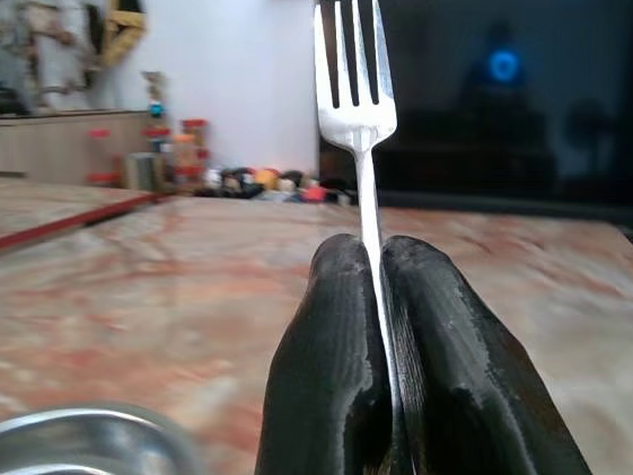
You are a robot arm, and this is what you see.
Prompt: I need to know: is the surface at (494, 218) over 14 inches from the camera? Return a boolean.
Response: true

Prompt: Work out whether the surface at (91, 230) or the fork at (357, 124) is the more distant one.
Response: The surface at (91, 230) is deeper.

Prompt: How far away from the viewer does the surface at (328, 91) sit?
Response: I'd say 5 inches.

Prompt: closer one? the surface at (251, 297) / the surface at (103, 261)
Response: Looks like the surface at (251, 297).

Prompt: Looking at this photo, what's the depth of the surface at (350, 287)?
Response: Depth: 3 inches.

